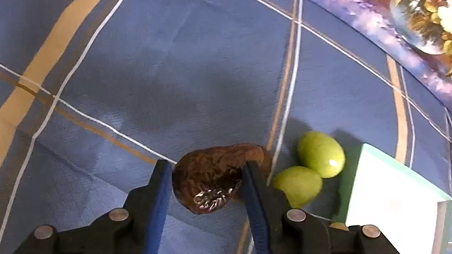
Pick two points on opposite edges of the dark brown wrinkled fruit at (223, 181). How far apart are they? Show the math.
Physical size ≈ 3.0 cm
Opposite edges: (217, 146), (227, 202)
Apparent size = √((227 − 217)² + (202 − 146)²) = 57 px
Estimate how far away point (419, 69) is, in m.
0.348
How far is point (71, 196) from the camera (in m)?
0.165
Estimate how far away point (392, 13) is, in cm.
30.1
